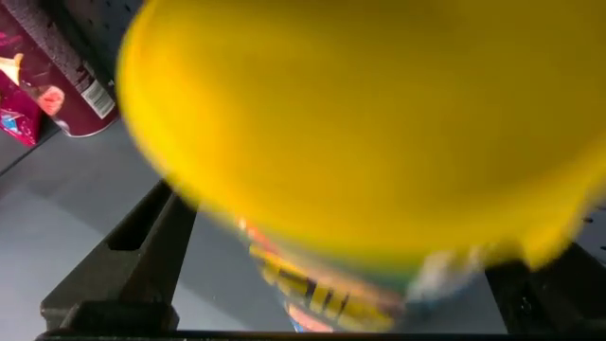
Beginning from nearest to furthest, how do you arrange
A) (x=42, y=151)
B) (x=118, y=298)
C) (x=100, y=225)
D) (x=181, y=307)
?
(x=118, y=298)
(x=181, y=307)
(x=100, y=225)
(x=42, y=151)

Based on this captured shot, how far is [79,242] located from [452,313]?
293 mm

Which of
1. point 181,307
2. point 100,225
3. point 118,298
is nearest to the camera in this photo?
point 118,298

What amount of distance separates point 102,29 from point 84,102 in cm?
7.4

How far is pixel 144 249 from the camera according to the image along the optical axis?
0.08 meters

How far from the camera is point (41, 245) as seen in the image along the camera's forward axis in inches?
10.38

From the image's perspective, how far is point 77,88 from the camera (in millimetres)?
302

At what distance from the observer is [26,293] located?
240mm

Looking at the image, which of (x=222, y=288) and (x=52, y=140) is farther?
(x=52, y=140)

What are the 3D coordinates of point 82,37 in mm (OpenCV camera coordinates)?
(-215, -136, 312)

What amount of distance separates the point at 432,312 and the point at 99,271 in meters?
0.21

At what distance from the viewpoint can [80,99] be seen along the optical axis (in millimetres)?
309

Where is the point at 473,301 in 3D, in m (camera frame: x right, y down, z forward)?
(0.119, 0.087, 0.214)

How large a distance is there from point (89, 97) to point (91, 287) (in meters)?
0.31

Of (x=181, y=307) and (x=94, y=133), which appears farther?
(x=94, y=133)

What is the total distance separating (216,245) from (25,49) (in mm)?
227

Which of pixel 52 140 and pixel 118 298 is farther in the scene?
pixel 52 140

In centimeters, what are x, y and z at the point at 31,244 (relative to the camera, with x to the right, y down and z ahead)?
(-22.4, 5.9, 26.5)

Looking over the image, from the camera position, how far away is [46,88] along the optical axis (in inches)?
11.34

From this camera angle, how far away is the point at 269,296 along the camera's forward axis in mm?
226

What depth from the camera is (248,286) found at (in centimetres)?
23.2

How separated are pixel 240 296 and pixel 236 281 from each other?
0.036 feet

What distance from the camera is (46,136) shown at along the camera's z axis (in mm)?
339
